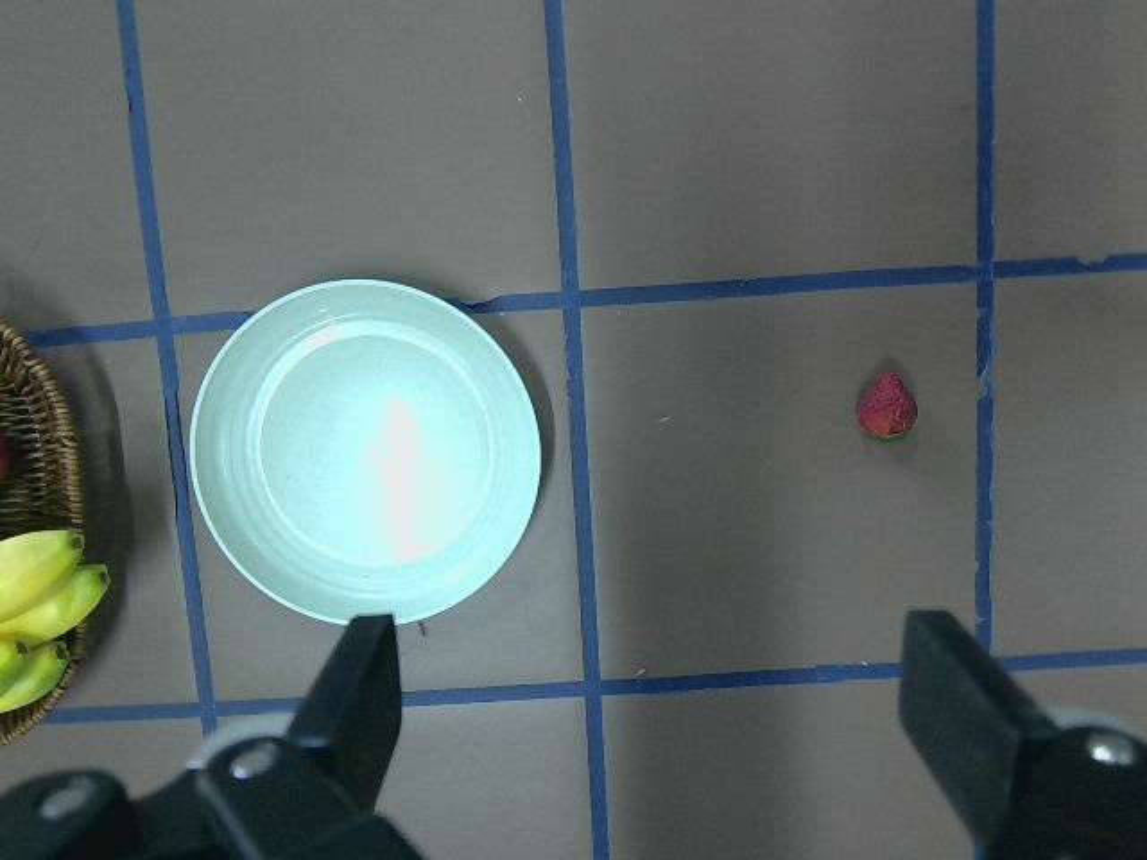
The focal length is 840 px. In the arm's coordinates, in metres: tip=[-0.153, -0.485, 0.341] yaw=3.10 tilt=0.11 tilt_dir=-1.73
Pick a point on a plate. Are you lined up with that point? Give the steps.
Plate: pixel (368, 448)
Where the gripper would land: (614, 436)
Gap right in the picture ≈ -0.143 m
Gap up in the picture ≈ -0.005 m
Picture right, in the arm's axes = (cos(yaw), sin(yaw)) = (cos(3.10), sin(3.10)) = (-0.999, 0.042)
Picture up, in the arm's axes = (-sin(yaw), cos(yaw)) = (-0.042, -0.999)
Move = gap right * picture right + gap up * picture up = -0.143 * (-0.999, 0.042) + (-0.005) * (-0.042, -0.999) = (0.143, -0.001) m
New position = tip + move = (-0.153, -0.485) + (0.143, -0.001) = (-0.010, -0.486) m
Distance to move = sqrt(0.143^2 + (-0.001)^2) = 0.143 m
Lined up (within 0.02 m)? 0.143 >= 0.02, so no
